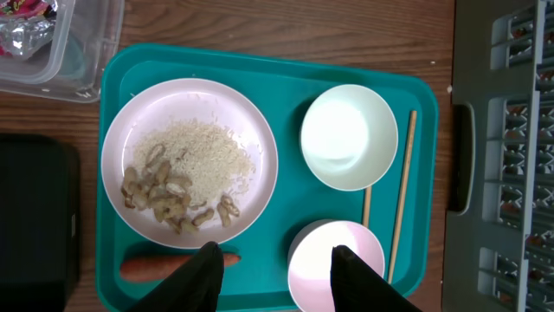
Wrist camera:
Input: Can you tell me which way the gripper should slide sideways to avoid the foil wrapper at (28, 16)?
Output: right
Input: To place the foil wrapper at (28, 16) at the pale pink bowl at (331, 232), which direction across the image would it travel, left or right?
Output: right
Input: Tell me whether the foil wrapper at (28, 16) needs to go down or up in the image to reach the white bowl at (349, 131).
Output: down
